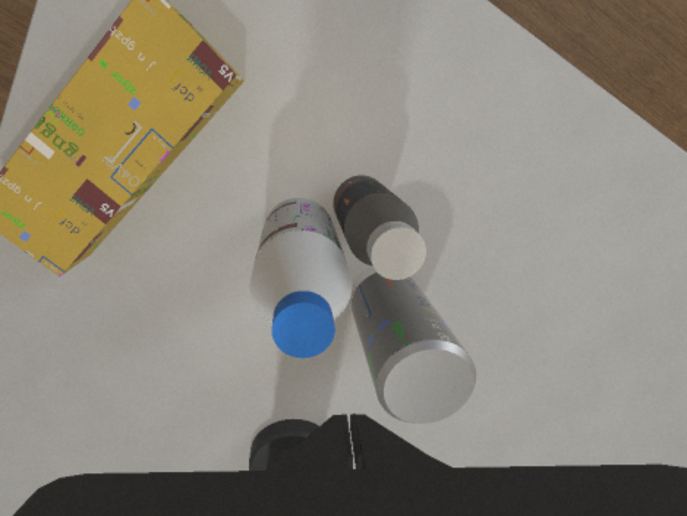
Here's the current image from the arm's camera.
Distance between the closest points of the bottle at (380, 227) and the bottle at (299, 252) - 5mm
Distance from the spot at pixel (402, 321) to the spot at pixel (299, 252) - 98mm
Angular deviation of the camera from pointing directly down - 22 deg
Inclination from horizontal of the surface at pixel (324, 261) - 62 deg
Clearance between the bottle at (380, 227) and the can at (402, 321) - 41mm
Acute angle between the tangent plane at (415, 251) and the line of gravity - 90 deg
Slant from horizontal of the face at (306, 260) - 62 deg
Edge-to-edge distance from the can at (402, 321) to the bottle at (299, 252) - 42mm
